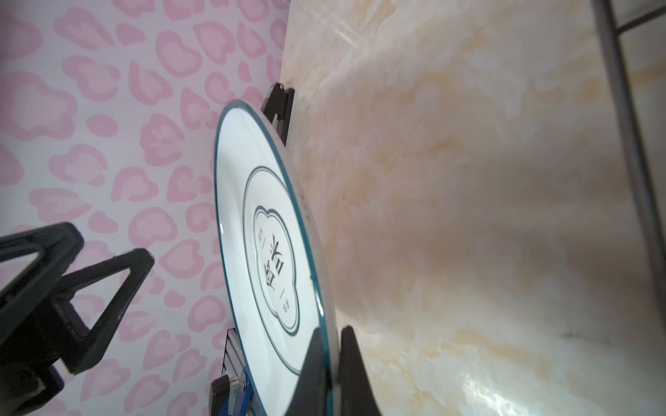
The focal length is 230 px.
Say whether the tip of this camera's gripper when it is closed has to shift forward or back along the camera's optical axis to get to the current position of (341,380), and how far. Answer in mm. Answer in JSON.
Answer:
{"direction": "back", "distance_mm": 29}

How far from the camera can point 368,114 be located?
0.250m

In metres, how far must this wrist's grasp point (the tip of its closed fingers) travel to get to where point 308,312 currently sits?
0.027

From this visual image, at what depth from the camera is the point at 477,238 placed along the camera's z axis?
0.506 ft

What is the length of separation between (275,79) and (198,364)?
1.990 feet

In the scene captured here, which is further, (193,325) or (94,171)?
(193,325)

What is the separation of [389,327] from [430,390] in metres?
0.047

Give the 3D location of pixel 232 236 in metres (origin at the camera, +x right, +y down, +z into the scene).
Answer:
(-0.093, 0.024, 0.220)

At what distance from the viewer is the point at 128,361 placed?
417 mm

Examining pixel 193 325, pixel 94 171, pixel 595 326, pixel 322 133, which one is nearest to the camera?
pixel 595 326

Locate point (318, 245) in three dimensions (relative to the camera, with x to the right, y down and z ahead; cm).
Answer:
(-0.4, 1.1, 7.3)

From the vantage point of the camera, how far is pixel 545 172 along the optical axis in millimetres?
131

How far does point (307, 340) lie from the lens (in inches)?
4.84

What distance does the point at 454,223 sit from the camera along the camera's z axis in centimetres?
16.7

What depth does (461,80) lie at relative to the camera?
0.175 m

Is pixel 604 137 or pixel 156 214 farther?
pixel 156 214

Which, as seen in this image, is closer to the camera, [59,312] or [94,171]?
[59,312]

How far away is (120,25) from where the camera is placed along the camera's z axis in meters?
0.379

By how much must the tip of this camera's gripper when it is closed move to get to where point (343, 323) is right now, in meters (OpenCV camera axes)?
(0.014, 0.061, 0.149)

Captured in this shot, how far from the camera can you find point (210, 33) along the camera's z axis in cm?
45.5

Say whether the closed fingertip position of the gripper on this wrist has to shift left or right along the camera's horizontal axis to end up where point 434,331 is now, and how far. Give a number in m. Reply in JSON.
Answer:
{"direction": "right", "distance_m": 0.076}

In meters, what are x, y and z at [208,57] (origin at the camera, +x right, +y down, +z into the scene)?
(-0.241, -0.281, 0.457)

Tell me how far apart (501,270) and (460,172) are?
0.067 metres

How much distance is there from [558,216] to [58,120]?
591 millimetres

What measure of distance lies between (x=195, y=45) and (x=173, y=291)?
0.444 meters

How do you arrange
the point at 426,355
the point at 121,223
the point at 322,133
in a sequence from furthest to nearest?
the point at 121,223, the point at 322,133, the point at 426,355

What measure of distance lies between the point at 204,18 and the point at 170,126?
0.684 feet
